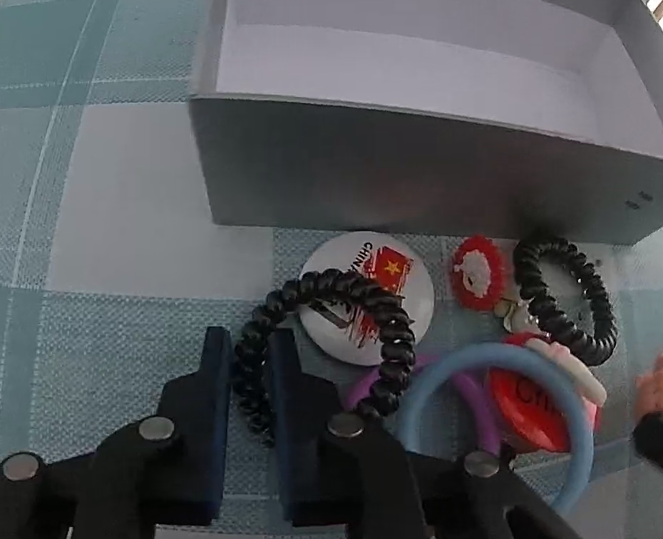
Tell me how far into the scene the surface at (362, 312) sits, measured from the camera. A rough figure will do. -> 0.13 metres.
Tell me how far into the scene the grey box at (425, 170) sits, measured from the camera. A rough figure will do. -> 0.10 metres.
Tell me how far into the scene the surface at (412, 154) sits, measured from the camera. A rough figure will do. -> 0.10 metres.
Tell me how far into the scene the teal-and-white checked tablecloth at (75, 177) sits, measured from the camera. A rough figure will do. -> 0.13 metres.
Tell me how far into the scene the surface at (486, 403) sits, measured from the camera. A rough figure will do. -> 0.11 metres.
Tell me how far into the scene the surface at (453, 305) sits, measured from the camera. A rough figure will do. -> 0.14 metres.
